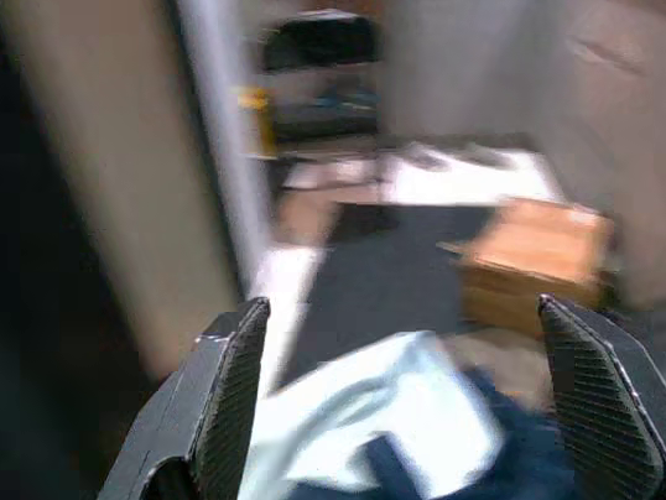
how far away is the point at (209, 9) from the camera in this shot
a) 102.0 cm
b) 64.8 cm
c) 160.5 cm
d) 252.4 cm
a)
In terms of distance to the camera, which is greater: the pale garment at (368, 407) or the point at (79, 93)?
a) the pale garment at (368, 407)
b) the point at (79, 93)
b)
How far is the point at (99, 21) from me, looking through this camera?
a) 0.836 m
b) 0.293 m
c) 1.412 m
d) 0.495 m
a)
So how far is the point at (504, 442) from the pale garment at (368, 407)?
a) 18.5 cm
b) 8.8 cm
b)
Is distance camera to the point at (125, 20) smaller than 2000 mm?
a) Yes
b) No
a)
